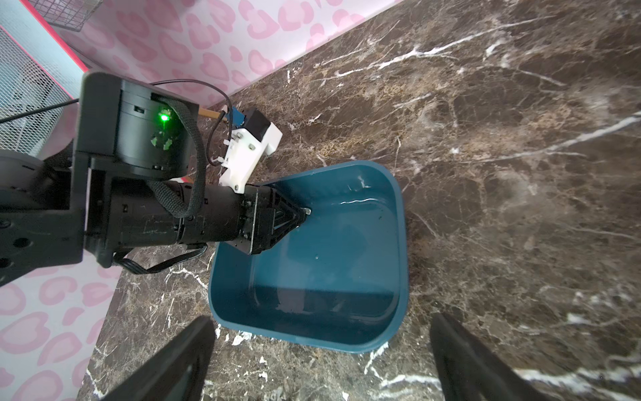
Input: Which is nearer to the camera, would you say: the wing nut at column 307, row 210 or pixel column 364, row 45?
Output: the wing nut at column 307, row 210
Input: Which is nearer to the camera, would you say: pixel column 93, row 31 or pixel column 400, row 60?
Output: pixel column 400, row 60
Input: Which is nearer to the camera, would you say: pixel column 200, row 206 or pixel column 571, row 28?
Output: pixel column 200, row 206
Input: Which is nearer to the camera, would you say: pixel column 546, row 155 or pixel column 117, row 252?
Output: pixel column 117, row 252
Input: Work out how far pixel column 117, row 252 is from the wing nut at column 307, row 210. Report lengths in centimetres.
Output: 20.4 cm
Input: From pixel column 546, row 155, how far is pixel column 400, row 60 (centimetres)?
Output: 22.2 cm
